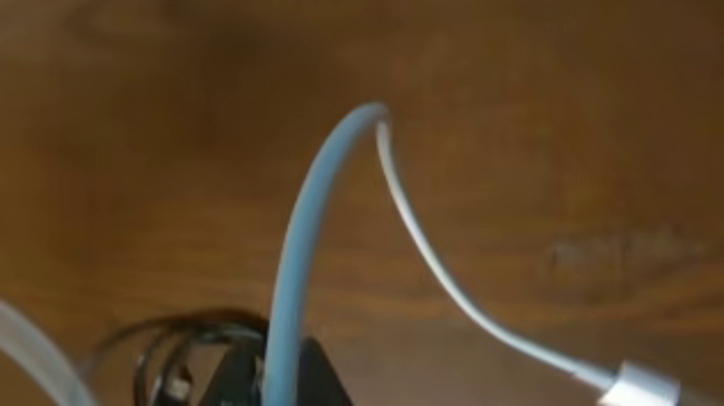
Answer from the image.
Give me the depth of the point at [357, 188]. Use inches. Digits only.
19.4
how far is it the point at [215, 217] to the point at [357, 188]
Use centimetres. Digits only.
10.5
